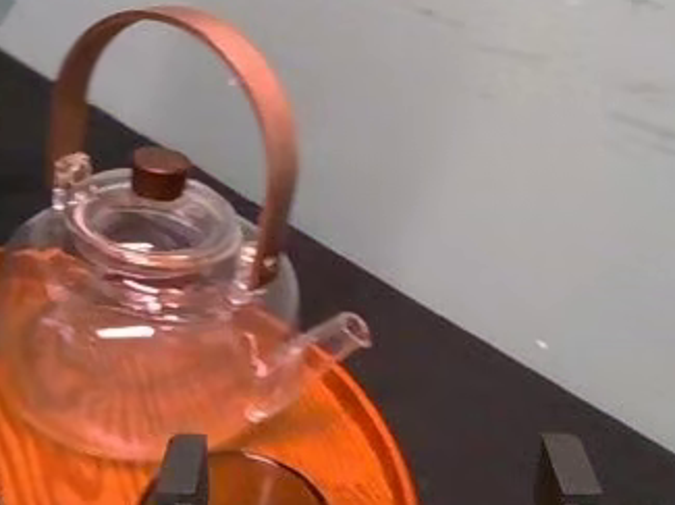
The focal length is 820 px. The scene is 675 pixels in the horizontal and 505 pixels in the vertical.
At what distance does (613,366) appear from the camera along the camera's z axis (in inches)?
18.74

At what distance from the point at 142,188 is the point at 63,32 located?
0.474 m

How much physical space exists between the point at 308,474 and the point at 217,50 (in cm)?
19.3

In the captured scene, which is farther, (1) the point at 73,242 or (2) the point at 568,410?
(2) the point at 568,410

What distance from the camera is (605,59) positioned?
17.27 inches

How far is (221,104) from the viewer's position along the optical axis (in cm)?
64.3

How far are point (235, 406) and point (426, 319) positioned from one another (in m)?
0.203

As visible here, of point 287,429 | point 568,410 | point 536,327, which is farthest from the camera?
point 536,327

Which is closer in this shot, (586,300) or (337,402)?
(337,402)

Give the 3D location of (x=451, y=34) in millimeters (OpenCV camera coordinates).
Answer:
(70, -134, 495)

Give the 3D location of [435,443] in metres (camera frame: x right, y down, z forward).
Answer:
(0.050, 0.097, 0.421)

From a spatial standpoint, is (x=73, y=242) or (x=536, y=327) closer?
(x=73, y=242)

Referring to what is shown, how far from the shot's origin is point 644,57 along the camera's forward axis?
1.394 feet

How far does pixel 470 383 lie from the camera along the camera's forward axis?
474mm

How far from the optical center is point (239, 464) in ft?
0.981

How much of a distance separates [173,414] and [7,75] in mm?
540

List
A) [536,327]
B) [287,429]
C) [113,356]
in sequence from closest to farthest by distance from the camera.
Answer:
[113,356] < [287,429] < [536,327]

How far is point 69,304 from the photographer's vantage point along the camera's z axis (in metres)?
0.341

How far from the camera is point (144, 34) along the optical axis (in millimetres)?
684

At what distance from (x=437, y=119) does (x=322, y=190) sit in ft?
0.371

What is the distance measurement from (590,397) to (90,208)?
12.17 inches

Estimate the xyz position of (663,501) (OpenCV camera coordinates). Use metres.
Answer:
(0.164, 0.126, 0.415)

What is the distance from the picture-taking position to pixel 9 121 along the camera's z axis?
0.669 meters
